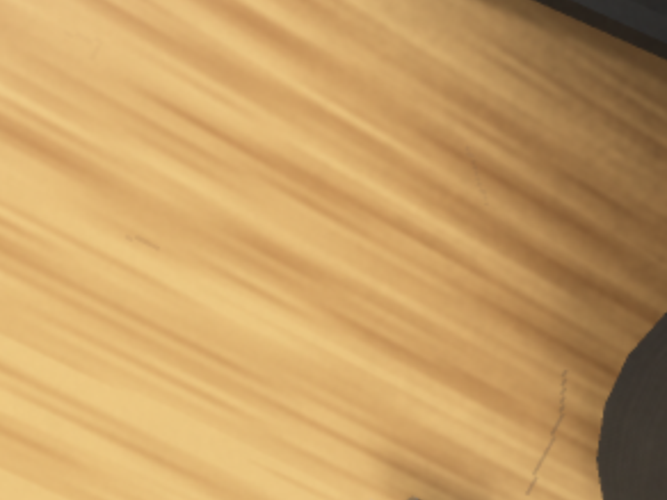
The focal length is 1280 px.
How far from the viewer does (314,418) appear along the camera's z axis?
0.214m

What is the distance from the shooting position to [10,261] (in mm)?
202

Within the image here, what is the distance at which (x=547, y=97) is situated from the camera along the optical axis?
0.706 ft

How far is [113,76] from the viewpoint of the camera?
0.661 ft

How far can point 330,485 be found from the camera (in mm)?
216

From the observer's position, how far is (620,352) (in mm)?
223
